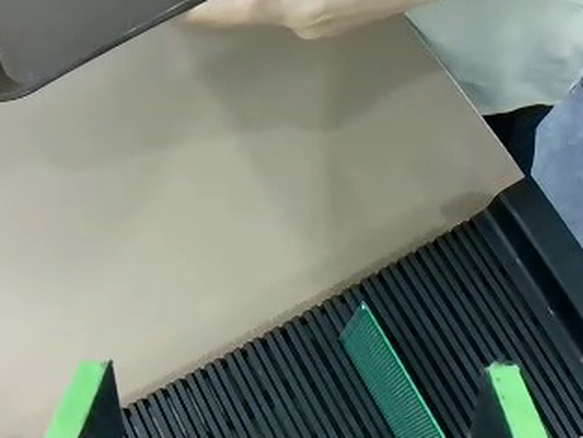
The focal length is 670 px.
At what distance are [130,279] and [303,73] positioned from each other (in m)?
0.23

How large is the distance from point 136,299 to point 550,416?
32.0 centimetres

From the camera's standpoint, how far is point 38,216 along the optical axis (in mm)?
541

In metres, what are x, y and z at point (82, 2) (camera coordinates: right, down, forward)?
(-0.124, -0.128, 0.368)

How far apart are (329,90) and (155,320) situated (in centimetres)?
23.7

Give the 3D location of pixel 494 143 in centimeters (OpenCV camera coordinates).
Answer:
(16.5, -6.0, 52.2)

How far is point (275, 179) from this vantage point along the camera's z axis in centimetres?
53.0

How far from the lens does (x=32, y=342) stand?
50.4 centimetres

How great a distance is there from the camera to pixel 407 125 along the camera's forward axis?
536mm

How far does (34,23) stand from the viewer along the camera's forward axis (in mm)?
369

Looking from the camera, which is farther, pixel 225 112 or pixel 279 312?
pixel 225 112

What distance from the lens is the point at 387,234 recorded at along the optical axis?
50.7 cm

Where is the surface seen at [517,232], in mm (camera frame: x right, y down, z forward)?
(161, 11, 459)

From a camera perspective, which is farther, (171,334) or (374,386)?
(171,334)

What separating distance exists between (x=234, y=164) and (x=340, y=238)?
107 millimetres

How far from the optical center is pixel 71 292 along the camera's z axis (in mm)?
515

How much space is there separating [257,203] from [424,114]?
15.6cm

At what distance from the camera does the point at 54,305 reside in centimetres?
51.3

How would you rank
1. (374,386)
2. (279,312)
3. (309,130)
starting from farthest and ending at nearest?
(309,130) > (279,312) > (374,386)

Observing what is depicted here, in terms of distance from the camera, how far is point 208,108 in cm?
55.8

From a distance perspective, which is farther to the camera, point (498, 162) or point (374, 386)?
point (498, 162)

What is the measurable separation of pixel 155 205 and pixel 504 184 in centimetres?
28.0

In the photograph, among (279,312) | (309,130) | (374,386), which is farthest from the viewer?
(309,130)
